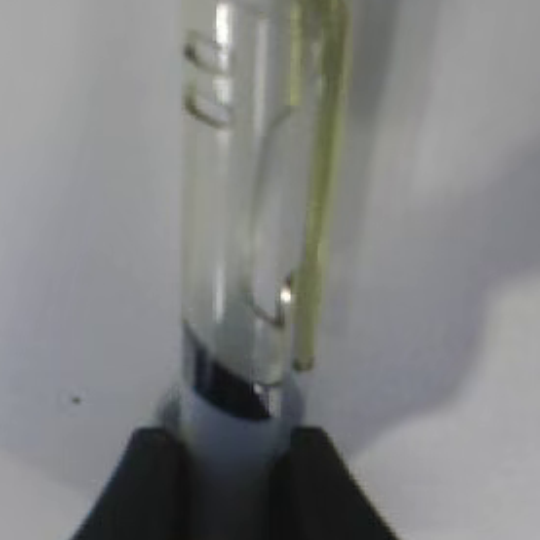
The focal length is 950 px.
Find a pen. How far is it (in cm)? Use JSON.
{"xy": [264, 18], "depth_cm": 9.3}
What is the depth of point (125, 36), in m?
0.100
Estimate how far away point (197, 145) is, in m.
0.100
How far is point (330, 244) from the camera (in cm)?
10.8
